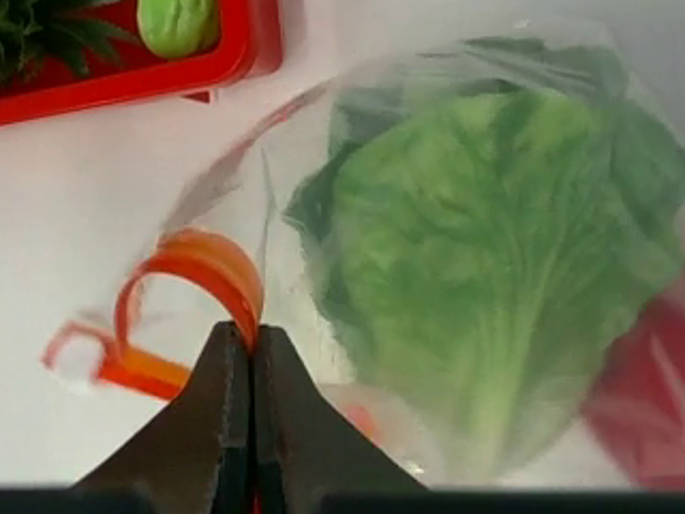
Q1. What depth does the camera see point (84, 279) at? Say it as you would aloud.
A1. Forty-nine centimetres.

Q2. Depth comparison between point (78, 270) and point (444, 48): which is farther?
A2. Point (78, 270).

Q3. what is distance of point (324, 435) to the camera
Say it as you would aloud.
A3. Nine centimetres.

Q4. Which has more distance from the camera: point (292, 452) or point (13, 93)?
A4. Point (13, 93).

